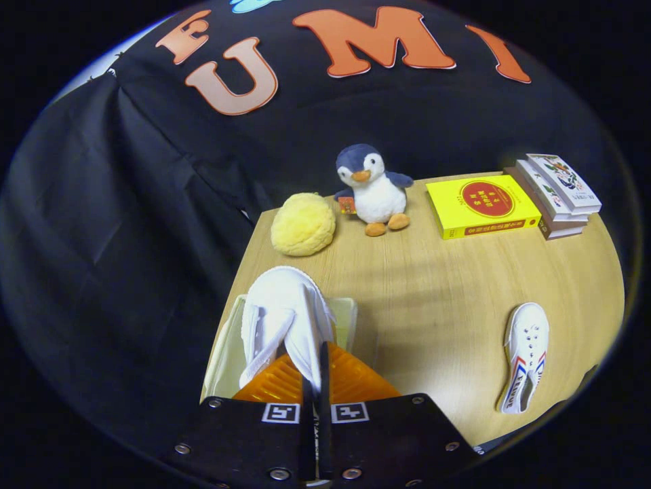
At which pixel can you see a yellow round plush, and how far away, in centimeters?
[303, 223], 46.2 centimeters

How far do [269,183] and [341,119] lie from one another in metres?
0.418

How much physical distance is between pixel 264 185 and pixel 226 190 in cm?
16.6

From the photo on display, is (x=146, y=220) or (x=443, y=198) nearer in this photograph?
(x=443, y=198)

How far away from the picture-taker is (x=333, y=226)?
0.499 m

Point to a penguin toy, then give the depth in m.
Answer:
[372,190], 0.441 m

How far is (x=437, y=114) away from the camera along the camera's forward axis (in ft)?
1.462

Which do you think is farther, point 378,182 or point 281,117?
point 281,117

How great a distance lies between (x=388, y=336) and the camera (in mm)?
343

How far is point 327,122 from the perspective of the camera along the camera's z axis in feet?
1.841

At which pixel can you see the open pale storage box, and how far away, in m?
[223,354], 0.252 m

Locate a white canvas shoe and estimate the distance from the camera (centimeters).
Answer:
(284, 319), 13.2 centimeters

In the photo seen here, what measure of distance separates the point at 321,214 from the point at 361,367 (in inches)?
15.90

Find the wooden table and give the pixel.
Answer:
(437, 298)

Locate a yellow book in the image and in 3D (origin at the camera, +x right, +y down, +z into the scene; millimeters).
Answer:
(482, 206), at (347, -101, 398)

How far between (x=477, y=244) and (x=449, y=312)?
0.176 m

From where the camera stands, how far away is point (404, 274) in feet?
1.351

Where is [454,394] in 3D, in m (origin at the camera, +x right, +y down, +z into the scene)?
(0.209, 0.266, 0.227)

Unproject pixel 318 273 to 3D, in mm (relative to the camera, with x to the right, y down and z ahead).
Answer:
(-15, 73, 488)

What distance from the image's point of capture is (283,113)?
0.558 m

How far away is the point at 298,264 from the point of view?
526 millimetres

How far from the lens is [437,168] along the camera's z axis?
1.946 ft
